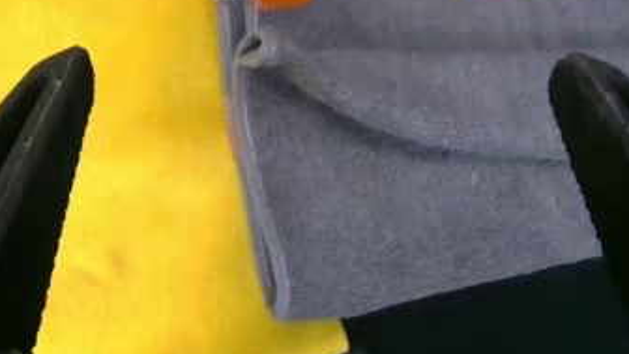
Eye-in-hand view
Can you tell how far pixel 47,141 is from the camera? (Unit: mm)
The depth is 99 millimetres.
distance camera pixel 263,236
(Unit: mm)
It's 271 millimetres away.
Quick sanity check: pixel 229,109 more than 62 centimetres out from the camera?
No
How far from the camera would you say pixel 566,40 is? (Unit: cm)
33.9 centimetres, roughly.
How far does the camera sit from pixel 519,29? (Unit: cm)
33.2 centimetres from the camera.
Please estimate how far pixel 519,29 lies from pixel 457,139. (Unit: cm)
That's roughly 7.4 centimetres.
